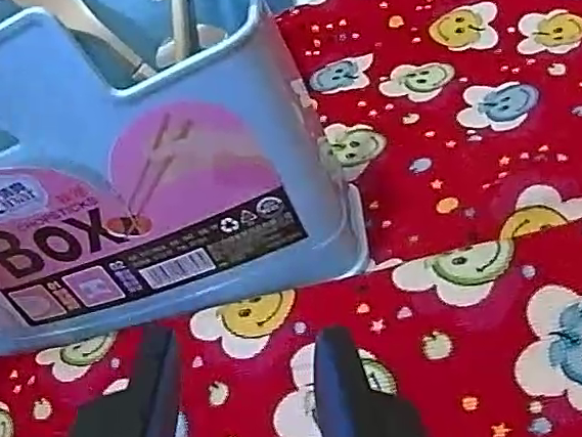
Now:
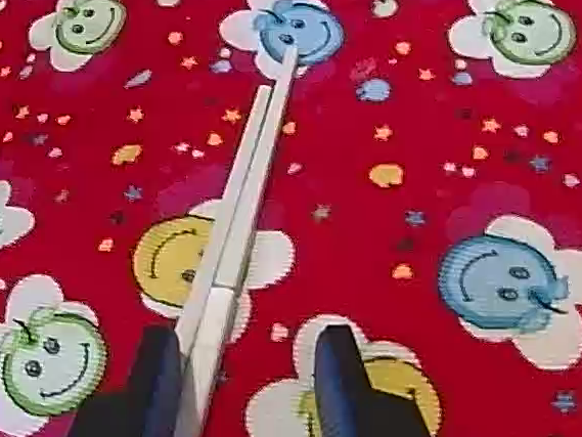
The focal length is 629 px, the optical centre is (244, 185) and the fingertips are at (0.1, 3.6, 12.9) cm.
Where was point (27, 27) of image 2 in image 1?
out of view
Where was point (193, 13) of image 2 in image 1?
[61, 426]
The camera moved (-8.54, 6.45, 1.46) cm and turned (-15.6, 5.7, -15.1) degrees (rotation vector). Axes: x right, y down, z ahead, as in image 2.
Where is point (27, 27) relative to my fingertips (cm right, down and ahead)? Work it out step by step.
In image 1: out of view, so can't triangulate
Depth by eye: about 22.1 cm
Right of the camera: about -8.1 cm
Down from the camera: about -6.0 cm
Offset = (right, down, depth) - fingertips = (-8.1, -6.0, 22.1) - (0.1, 3.6, 12.9) = (-8.2, -9.6, 9.2) cm
Is that point where the fingertips would close? no
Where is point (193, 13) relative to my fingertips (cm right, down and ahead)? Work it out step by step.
In image 1: (61, 426)
Lens distortion: too large to triangulate
Depth by eye: about 20.5 cm
Right of the camera: about -1.7 cm
Down from the camera: about -5.8 cm
Offset = (right, down, depth) - fingertips = (-1.7, -5.8, 20.5) - (0.1, 3.6, 12.9) = (-1.8, -9.4, 7.6) cm
Is that point where the fingertips would close? no
